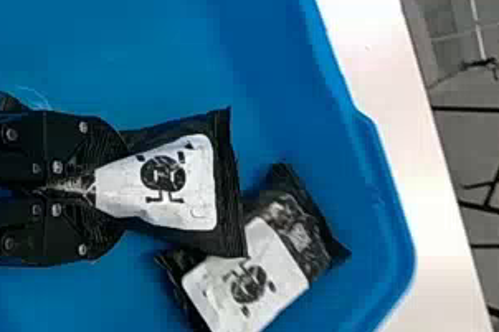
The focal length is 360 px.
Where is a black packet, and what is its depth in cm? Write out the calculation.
Position in the image: (253, 284)
Endpoints: (187, 320), (321, 216)
Size in the image = sqrt((321 - 187)^2 + (320 - 216)^2) = 170 px
True size: about 10.9 cm
Depth = focal length * true size / size in the image = 360 * 10.9 / 170 = 23.1 cm
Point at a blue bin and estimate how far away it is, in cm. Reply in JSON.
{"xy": [141, 60], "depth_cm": 21.2}
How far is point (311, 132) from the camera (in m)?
0.232
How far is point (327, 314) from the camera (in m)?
0.235
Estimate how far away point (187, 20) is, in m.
0.226
